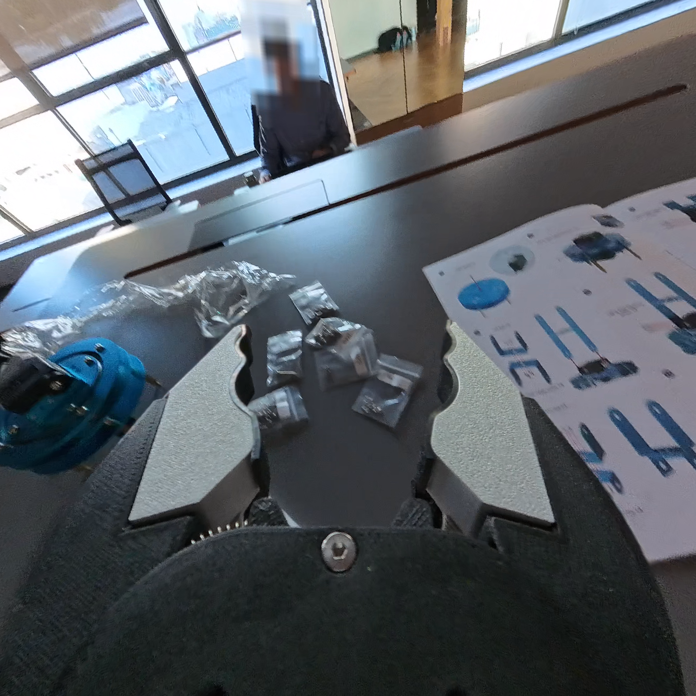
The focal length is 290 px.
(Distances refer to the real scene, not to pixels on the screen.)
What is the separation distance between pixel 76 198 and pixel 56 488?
13.723 ft

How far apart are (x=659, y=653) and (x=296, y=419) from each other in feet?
0.791

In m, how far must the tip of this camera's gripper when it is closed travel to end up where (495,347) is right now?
0.170

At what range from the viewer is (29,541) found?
26.2 centimetres

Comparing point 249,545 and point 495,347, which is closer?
point 249,545

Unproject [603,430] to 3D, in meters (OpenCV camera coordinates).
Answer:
(0.177, 0.057, 0.202)

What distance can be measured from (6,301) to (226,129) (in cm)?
237.4

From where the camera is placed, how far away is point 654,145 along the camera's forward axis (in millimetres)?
362

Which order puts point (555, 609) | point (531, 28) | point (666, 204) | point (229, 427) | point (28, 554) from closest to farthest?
1. point (555, 609)
2. point (229, 427)
3. point (28, 554)
4. point (666, 204)
5. point (531, 28)

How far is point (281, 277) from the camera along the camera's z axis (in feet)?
1.260

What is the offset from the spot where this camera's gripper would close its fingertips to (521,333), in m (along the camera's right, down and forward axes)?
(0.154, 0.001, 0.106)

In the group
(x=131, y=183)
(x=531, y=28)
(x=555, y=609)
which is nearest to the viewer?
(x=555, y=609)

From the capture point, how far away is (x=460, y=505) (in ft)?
0.212

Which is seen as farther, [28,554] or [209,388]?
[28,554]

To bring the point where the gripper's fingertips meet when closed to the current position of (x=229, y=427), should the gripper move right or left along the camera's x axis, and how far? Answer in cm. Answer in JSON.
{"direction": "left", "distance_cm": 3.1}

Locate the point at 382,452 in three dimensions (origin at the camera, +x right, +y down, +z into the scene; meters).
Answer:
(0.028, 0.083, 0.232)

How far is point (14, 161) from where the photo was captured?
2.769m

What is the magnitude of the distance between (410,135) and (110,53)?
3.377 metres

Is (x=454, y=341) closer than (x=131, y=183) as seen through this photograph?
Yes

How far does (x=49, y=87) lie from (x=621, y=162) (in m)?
4.023

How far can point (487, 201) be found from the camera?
38.1cm

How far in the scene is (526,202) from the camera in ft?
1.182

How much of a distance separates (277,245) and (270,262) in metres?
0.039

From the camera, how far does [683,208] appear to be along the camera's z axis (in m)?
0.292

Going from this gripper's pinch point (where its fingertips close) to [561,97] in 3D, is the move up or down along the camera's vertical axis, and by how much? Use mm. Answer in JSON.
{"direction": "up", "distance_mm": 404}

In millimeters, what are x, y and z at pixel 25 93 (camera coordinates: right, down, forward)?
(-2693, -2129, 2441)

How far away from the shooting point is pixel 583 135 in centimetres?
41.1
